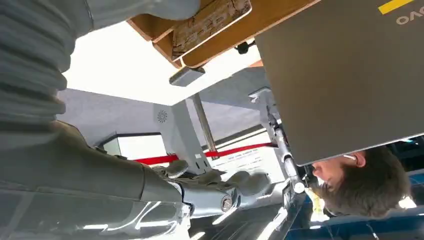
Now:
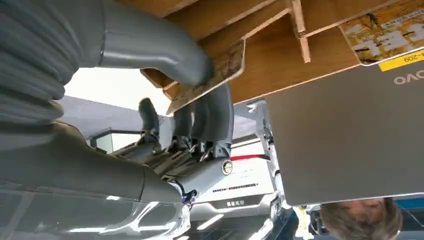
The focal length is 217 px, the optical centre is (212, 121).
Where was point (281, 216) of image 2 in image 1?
[295, 203]
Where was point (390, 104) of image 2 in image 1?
[394, 46]
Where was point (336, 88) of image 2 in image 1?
[335, 40]
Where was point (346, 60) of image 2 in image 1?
out of view
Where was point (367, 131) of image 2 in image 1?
[371, 78]
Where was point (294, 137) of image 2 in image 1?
[295, 96]
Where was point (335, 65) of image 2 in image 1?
out of view
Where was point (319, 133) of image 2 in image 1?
[321, 87]
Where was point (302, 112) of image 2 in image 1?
[301, 70]
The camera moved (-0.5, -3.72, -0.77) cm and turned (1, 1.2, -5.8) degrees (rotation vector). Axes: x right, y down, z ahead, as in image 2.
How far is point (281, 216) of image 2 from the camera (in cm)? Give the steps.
Same point in image 1: (295, 203)
Lens distortion: small
Corrected for the turn = (295, 203) rotated by (-1, -1.2, 5.8) degrees = (282, 214)
Disparity in y = 214 − 216 = -2 px, too small to triangulate
Estimated depth ≈ 464.0 cm
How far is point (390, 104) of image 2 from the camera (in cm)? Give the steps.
Same point in image 1: (394, 46)
Lens distortion: small
Corrected for the turn = (394, 46) rotated by (-1, -1.2, 5.8) degrees = (392, 70)
Disparity in y = 70 − 104 = -34 px
Pixels from centre = 70 − 121 = -51 px
Depth = (focal length × move down − pixels from centre × move ahead) ÷ disparity = (217 × (-3.72) − (-51) × (-0.77)) ÷ (-34) = (-807.24 − 39.27) ÷ (-34) = -846.51 ÷ (-34) = 24.9 cm
